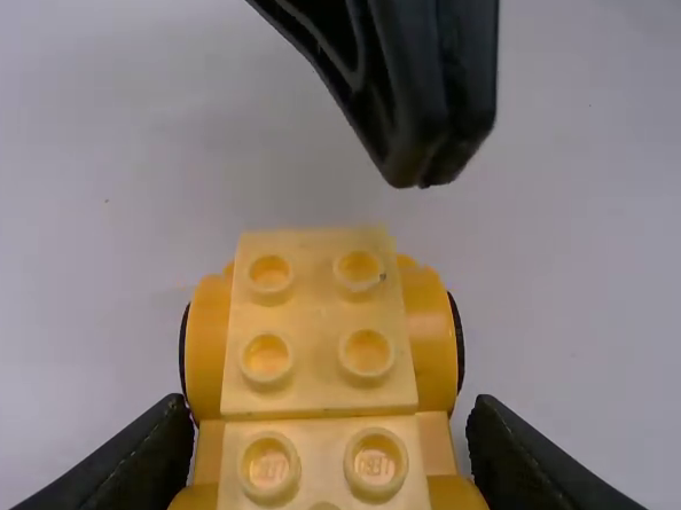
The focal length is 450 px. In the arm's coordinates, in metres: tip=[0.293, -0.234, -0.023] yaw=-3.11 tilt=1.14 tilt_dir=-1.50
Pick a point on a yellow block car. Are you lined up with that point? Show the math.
Yellow block car: pixel (321, 323)
Going straight down, the gripper lands at: (326, 421)
Offset right in the image ≈ 0.001 m
Offset up in the image ≈ 0.010 m
Image right, in the arm's axes = (cos(yaw), sin(yaw)) = (cos(-3.11), sin(-3.11)) = (-1.000, -0.032)
Image up, in the arm's axes = (-sin(yaw), cos(yaw)) = (0.032, -1.000)
Move = offset right * image right + offset up * image up = 0.001 * (-1.000, -0.032) + 0.010 * (0.032, -1.000) = (-0.001, -0.010) m
New position = tip + move = (0.293, -0.234) + (-0.001, -0.010) = (0.292, -0.244) m
Distance to move = sqrt((-0.001)^2 + (-0.010)^2) = 0.010 m
Lined up (within 0.02 m)? 0.010 < 0.02, so yes
